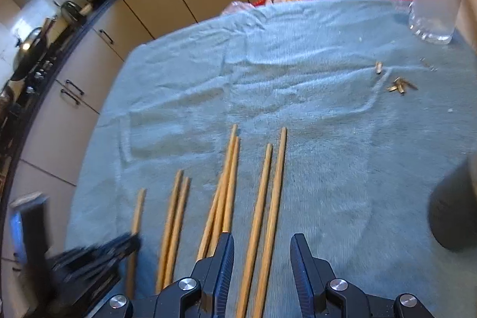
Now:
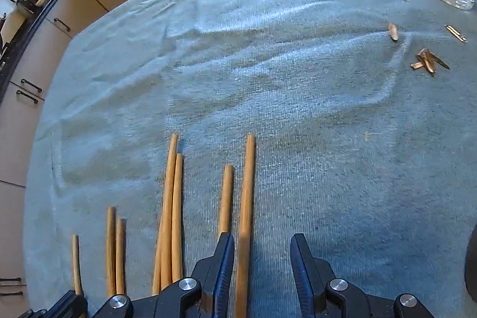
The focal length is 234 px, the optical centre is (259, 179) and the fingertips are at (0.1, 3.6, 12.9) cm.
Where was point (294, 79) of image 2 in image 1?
[312, 97]
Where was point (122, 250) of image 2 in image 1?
[185, 200]
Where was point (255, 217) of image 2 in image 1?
[284, 175]
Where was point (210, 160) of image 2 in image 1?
[258, 141]
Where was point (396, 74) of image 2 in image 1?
[377, 94]
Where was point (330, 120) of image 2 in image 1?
[332, 121]
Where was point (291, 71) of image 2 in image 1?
[310, 92]
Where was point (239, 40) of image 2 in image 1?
[278, 71]
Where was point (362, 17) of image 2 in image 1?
[358, 58]
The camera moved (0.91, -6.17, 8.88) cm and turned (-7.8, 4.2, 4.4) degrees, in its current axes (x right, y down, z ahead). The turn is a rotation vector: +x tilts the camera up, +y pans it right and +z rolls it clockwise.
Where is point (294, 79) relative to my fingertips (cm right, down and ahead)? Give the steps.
Same point in image 1: (312, 97)
Lens distortion: small
With the camera's turn undone = (312, 97) rotated by (7.8, -4.2, -4.4) degrees = (289, 57)
Parallax in y = 57 − 79 = -22 px
Pixels from centre = 57 − 179 = -122 px
Depth = (focal length × move down − pixels from centre × move ahead) ÷ parallax = (234 × (-6.17) − (-122) × 8.88) ÷ (-22) = (-1443.78 − (-1083.36)) ÷ (-22) = -360.42 ÷ (-22) = 16.4 cm
Right of the camera ≈ 2.6 cm
Down from the camera ≈ -7.6 cm
Offset = (right, down, depth) − fingertips = (2.6, -7.6, 16.4) − (0.1, 3.6, 12.9) = (2.5, -11.2, 3.5) cm
Between the fingers? no
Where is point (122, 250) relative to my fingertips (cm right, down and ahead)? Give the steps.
Same point in image 1: (185, 200)
Lens distortion: too large to triangulate
Depth by eye ≈ 16.1 cm
Right of the camera ≈ -11.1 cm
Down from the camera ≈ 5.8 cm
Offset = (right, down, depth) − fingertips = (-11.1, 5.8, 16.1) − (0.1, 3.6, 12.9) = (-11.2, 2.2, 3.2) cm
Between the fingers? no
